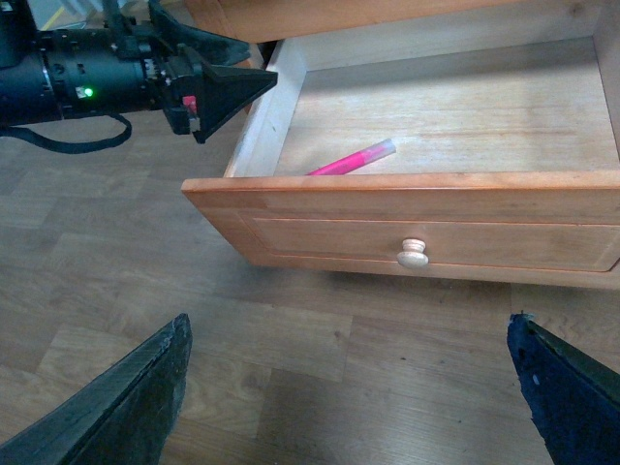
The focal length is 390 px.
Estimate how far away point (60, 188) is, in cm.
109.9
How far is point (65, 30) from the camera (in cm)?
25.6
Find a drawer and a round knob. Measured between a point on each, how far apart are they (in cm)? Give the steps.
Drawer: pixel (496, 101), depth ~ 40.5 cm
Round knob: pixel (412, 257), depth ~ 29.7 cm
Difference in the image plane ~ 19.8 cm
Depth difference = 40.5 - 29.7 = 10.8 cm
Distance = sqrt(difference in the image plane**2 + depth difference**2) = sqrt(19.8**2 + 10.8**2) = 22.6 cm
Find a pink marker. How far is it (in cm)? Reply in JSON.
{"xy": [360, 159], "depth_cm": 40.9}
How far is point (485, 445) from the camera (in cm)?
50.7
